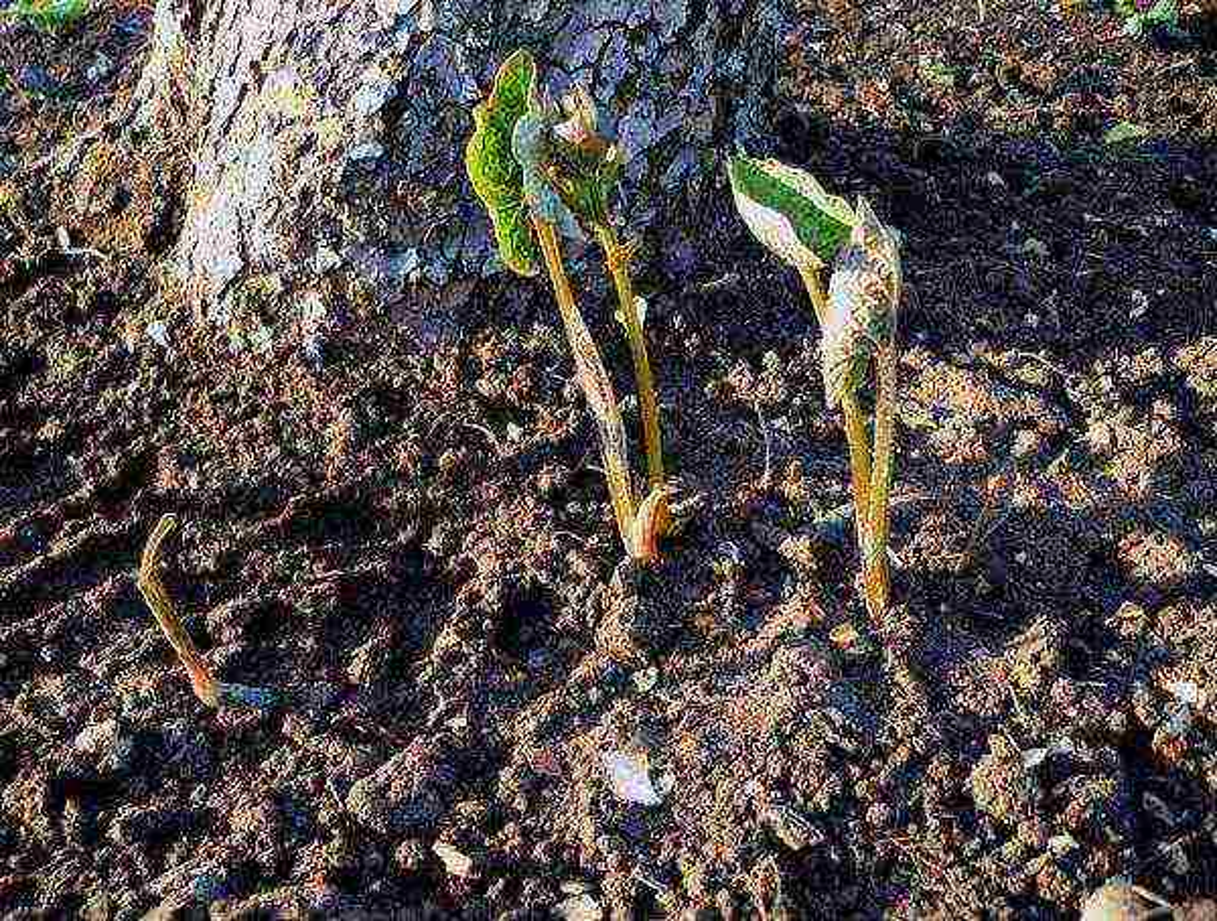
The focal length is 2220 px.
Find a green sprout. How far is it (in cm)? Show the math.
Location: (530, 230)
Edge pixels: (510, 59), (656, 554)
Span in the image = sqrt((656 - 510)**2 + (554 - 59)**2) = 516 px
Actual span ~ 15.3 cm
Depth = focal length * actual span / span in the image = 2220 * 15.3 / 516 = 65.8 cm
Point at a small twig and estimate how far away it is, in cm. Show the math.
Location: (183, 638)
Edge pixels: (145, 548), (230, 704)
Span in the image = sqrt((230 - 145)**2 + (704 - 548)**2) = 178 px
Actual span ~ 5.5 cm
Depth = focal length * actual span / span in the image = 2220 * 5.5 / 178 = 68.6 cm
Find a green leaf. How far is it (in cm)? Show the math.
Location: (504, 165)
Edge pixels: (504, 61), (512, 270)
Span in the image = sqrt((512 - 504)**2 + (270 - 61)**2) = 209 px
Actual span ~ 6.2 cm
Depth = focal length * actual span / span in the image = 2220 * 6.2 / 209 = 65.9 cm
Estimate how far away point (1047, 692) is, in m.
0.69
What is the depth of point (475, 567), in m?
0.75
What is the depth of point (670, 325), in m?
0.82
